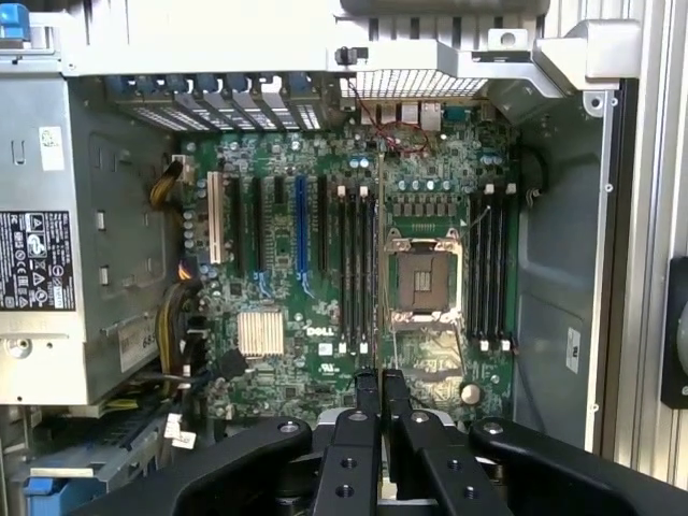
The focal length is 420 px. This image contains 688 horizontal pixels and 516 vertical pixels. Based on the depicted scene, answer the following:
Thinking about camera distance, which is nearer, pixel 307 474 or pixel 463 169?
pixel 307 474

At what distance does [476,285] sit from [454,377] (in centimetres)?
9.5

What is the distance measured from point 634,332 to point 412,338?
23.2 centimetres

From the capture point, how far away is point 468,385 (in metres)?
0.417

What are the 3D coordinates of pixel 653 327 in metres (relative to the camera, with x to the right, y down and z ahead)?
(0.317, 0.066, 0.429)

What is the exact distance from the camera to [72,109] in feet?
0.845

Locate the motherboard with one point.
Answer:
(311, 367)

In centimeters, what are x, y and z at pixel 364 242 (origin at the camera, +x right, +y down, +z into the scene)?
(2.1, -1.9, 40.5)

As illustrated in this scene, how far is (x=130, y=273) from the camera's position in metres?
0.328

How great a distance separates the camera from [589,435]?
26.3cm

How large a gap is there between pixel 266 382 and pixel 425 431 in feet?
1.133

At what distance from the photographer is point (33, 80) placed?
0.253m

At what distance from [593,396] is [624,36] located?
21.6 cm

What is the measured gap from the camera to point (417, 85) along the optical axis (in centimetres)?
30.5

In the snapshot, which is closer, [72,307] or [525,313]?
[72,307]

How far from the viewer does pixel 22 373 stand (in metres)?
0.275

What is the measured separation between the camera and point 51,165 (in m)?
0.259

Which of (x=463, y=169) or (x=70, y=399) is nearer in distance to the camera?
(x=70, y=399)
